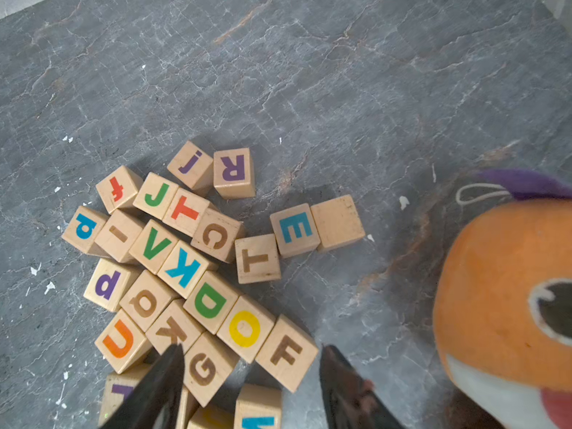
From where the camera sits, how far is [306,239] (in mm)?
175

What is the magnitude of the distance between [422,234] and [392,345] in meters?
0.081

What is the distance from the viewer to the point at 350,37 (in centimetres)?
25.3

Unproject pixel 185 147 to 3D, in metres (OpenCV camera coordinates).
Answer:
(-0.085, -0.052, 0.194)

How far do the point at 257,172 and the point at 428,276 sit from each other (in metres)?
0.155

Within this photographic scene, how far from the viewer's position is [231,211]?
21.2 cm

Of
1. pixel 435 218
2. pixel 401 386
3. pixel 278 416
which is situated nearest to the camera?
pixel 278 416

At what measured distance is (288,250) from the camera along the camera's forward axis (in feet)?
0.568

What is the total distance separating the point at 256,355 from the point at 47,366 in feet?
0.611

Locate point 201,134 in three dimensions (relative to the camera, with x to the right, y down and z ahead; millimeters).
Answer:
(-84, -73, 230)

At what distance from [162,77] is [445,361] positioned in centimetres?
32.1

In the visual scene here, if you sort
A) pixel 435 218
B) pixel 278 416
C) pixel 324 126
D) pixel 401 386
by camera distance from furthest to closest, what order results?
pixel 324 126
pixel 435 218
pixel 401 386
pixel 278 416

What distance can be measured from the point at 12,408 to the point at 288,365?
23.7 cm

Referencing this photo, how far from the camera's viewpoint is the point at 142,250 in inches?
6.84

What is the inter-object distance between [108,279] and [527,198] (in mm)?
266

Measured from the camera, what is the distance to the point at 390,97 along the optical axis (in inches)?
9.30

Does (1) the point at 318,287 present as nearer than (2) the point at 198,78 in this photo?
Yes

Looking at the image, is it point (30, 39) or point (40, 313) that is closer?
point (40, 313)

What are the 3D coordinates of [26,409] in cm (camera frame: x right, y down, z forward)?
(-21.4, 15.1, 17.4)

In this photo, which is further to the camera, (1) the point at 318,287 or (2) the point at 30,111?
(2) the point at 30,111

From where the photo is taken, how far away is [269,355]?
0.515ft

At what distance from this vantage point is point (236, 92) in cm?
24.1

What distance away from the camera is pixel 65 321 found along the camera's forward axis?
0.623 feet
